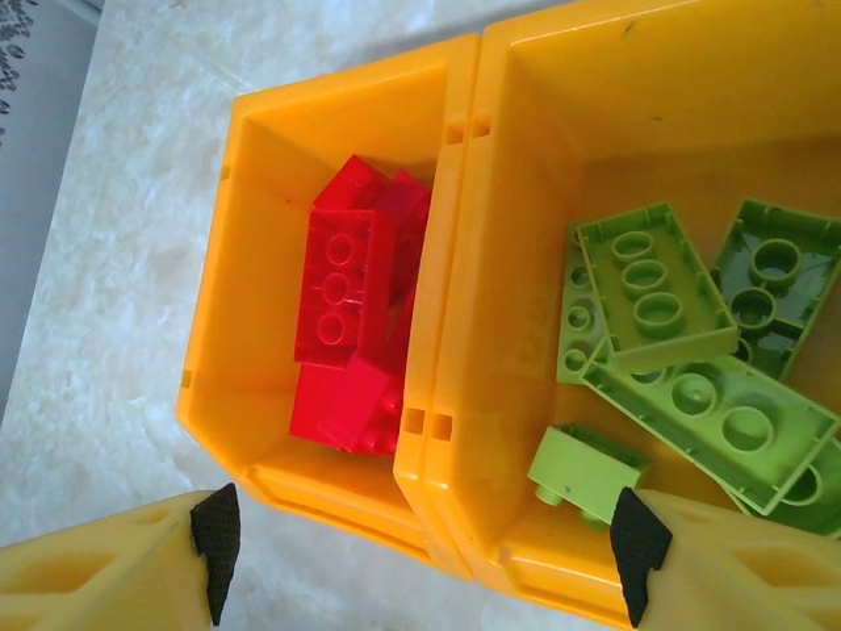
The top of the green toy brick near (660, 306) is 2.4 inches above the table.
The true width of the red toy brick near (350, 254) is 1.4 inches.
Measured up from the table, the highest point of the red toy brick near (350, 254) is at 2.3 inches.
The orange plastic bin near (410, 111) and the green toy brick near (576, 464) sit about 5.5 inches from each other.
